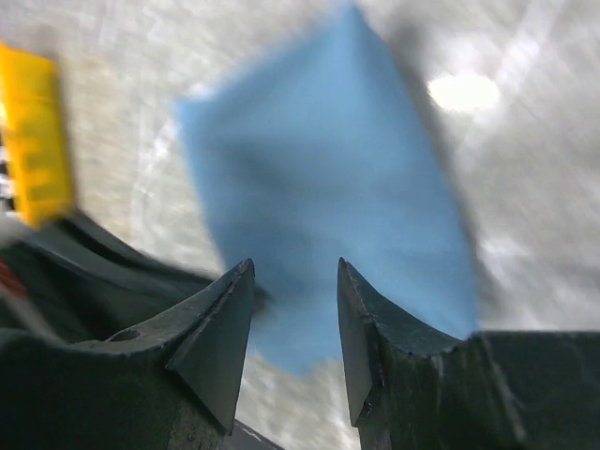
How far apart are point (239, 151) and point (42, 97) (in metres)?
0.329

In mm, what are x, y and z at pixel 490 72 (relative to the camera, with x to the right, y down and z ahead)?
(88, -73, 176)

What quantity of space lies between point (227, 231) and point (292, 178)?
79 mm

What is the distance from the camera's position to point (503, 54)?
17.2cm

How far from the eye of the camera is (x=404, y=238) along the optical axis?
219mm

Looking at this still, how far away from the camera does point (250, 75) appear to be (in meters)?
0.263

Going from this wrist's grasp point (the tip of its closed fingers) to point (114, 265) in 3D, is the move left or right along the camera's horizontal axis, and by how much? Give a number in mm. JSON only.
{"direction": "left", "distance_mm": 92}

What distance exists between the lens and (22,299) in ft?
0.517

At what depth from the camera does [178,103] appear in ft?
1.044

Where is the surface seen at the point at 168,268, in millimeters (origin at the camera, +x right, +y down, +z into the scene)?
(-78, 25, 206)

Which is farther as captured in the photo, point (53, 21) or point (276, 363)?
point (53, 21)

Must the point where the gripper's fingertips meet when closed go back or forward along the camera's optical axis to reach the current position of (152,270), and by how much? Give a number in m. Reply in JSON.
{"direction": "forward", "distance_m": 0.048}

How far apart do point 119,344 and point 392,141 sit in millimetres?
182

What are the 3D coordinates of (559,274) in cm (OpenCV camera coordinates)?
(12.1, 2.4, 17.5)

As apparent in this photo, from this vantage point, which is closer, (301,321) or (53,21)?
(301,321)

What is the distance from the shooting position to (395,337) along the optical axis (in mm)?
74

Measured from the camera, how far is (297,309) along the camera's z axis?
27.6cm

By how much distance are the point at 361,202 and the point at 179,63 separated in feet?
0.663

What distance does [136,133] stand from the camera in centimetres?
36.8

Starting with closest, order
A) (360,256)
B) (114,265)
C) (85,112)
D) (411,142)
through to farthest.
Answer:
1. (114,265)
2. (411,142)
3. (360,256)
4. (85,112)

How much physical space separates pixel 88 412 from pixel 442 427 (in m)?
0.043

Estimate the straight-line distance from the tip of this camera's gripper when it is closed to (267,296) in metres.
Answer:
0.146

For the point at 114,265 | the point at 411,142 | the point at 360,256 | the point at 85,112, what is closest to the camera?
the point at 114,265

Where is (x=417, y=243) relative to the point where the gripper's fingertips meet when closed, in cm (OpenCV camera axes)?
(7.0, -0.7, 6.6)

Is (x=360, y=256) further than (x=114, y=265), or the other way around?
(x=360, y=256)

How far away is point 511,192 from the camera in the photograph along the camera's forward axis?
0.594 feet

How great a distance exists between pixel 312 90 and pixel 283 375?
22.5 centimetres
